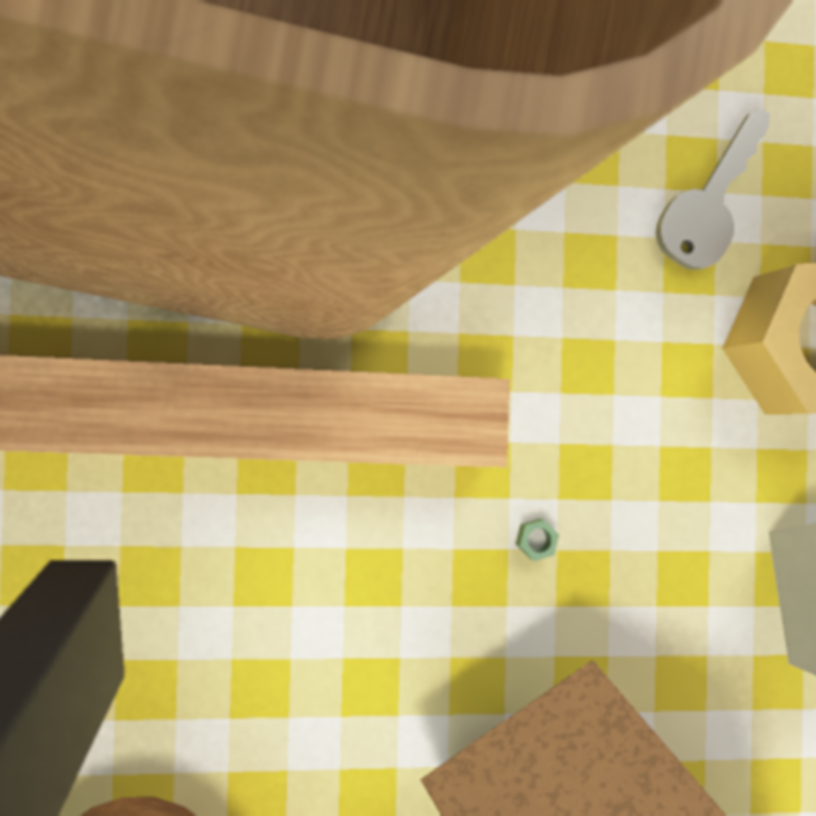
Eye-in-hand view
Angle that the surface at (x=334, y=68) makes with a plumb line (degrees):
90
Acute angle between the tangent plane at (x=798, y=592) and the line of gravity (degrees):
0
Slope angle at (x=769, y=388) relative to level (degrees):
90
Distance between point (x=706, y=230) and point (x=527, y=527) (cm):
9.5
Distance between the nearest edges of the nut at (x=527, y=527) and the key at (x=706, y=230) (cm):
8.0
